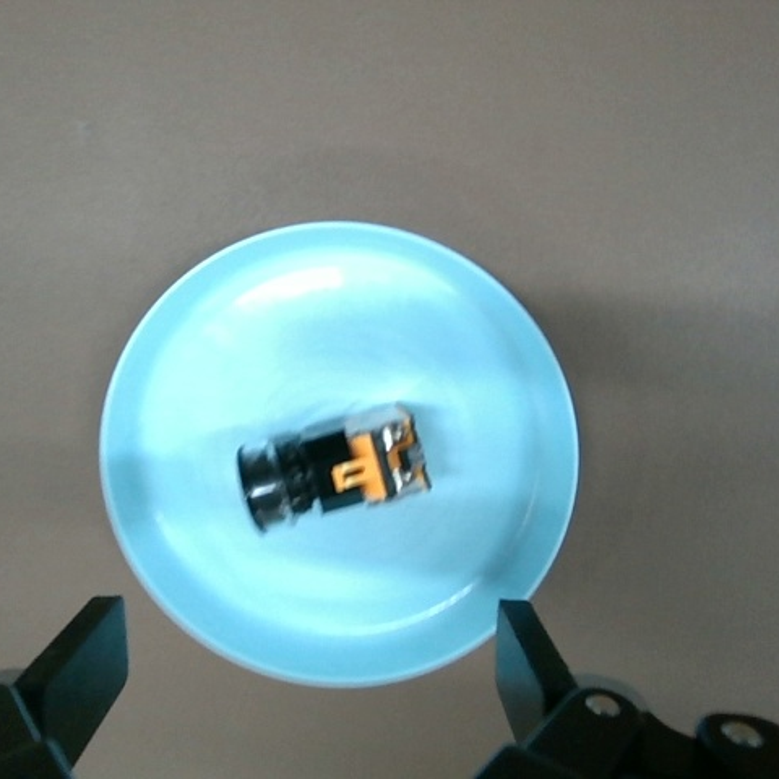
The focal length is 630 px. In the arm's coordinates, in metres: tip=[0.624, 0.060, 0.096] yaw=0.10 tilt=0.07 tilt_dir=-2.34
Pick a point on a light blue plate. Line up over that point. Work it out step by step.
Light blue plate: pixel (322, 320)
Spot straight below the gripper: (337, 517)
Gap right in the image ~ -0.005 m
Gap up in the image ~ 0.081 m
Image right, in the arm's axes = (cos(yaw), sin(yaw)) = (cos(0.10), sin(0.10)) = (0.995, 0.100)
Image up, in the arm's axes = (-sin(yaw), cos(yaw)) = (-0.100, 0.995)
Move = gap right * image right + gap up * image up = -0.005 * (0.995, 0.100) + 0.081 * (-0.100, 0.995) = (-0.013, 0.080) m
Target = tip + move = (0.624, 0.060) + (-0.013, 0.080) = (0.611, 0.140) m
Length of the move = sqrt((-0.013)**2 + 0.080**2) = 0.081 m
Lined up to begin with (within 0.02 m)? 0.081 >= 0.02, so no
